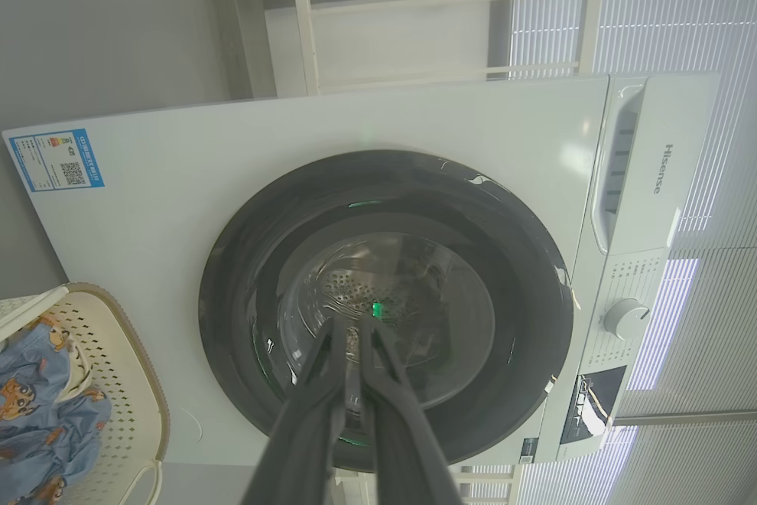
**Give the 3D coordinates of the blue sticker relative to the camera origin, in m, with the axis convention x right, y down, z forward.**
[-0.375, -0.157, 0.446]

